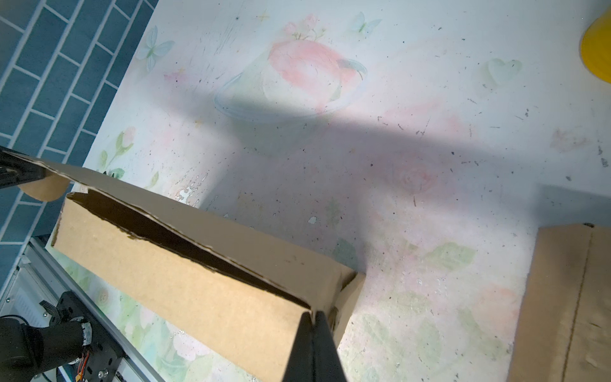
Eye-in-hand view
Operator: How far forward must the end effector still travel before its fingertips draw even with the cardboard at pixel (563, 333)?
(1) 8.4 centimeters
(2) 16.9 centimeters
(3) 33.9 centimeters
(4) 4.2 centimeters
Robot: (4)
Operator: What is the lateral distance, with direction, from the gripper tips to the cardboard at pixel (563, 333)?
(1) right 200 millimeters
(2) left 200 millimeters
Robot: (1)
